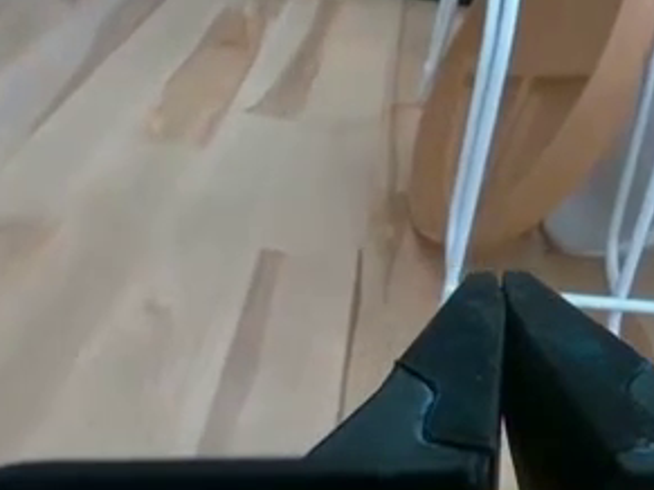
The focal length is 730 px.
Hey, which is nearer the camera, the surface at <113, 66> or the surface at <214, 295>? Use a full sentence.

Comparing the surface at <113, 66> and the surface at <214, 295>, the smaller distance from the camera belongs to the surface at <214, 295>.

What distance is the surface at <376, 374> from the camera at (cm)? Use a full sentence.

The distance between the lens and the surface at <376, 374> is 28.6 centimetres.

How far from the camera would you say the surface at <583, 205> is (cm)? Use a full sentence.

The distance between the lens and the surface at <583, 205> is 32.2 centimetres.

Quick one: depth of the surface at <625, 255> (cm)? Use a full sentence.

From the viewpoint of this photo, the surface at <625, 255> is 30.0 centimetres away.

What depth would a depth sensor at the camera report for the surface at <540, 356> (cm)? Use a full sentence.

As far as I can tell, the surface at <540, 356> is 7.9 centimetres from the camera.

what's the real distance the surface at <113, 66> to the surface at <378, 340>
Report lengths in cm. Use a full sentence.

The distance from the surface at <113, 66> to the surface at <378, 340> is 28.4 centimetres.

